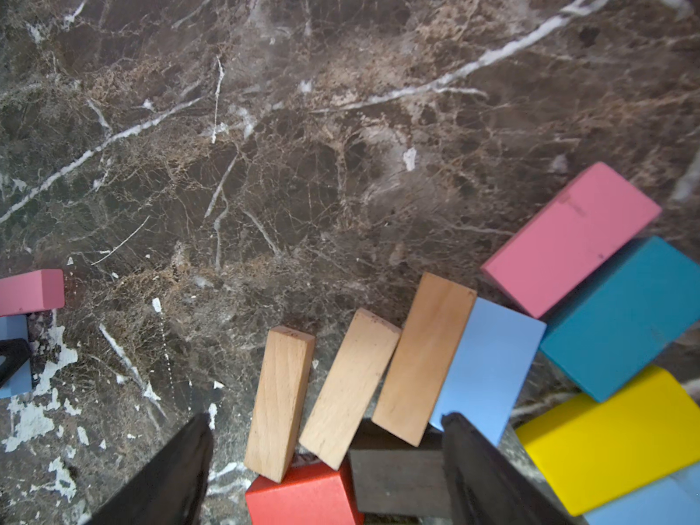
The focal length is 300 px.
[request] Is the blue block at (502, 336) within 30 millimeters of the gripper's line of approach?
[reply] No
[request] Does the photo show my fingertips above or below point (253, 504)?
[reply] Above
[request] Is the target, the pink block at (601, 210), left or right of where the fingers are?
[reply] Right
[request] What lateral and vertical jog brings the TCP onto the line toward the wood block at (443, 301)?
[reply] 55 millimeters right, then 10 millimeters up
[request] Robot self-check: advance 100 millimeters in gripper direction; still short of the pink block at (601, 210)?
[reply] No
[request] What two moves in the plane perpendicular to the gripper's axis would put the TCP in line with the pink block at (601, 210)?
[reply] 114 millimeters right, then 51 millimeters up
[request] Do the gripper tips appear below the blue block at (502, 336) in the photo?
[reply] Yes
